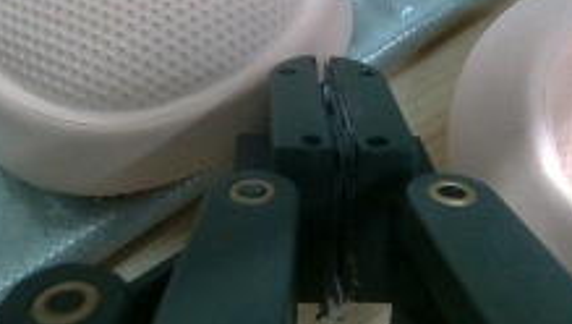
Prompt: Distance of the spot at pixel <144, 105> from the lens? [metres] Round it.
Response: About 0.09 metres

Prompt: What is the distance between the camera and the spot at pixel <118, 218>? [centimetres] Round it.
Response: About 11 centimetres

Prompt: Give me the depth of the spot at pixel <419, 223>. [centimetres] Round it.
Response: About 7 centimetres

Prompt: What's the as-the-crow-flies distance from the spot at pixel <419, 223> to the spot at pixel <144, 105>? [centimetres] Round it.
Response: About 5 centimetres

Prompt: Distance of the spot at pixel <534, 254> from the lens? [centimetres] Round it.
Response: About 6 centimetres

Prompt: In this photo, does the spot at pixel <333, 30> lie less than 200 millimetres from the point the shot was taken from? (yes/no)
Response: Yes

